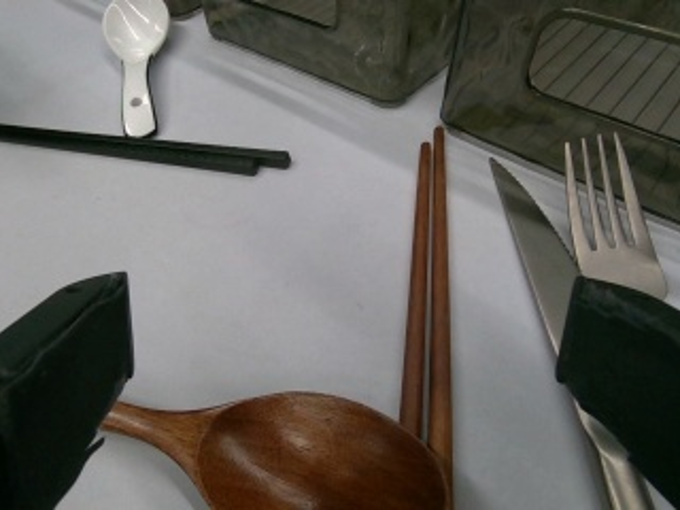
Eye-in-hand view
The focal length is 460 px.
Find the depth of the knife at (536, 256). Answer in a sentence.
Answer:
I'd say 17.3cm.
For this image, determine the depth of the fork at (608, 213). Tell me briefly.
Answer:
About 17.4cm.
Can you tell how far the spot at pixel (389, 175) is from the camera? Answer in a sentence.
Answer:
I'd say 20.5cm.
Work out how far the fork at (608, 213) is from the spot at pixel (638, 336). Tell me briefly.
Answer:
11.4cm or so.
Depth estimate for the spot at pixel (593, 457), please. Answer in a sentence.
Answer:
The camera is 13.0cm from the spot at pixel (593, 457).
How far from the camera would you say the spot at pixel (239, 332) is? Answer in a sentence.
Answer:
I'd say 15.8cm.
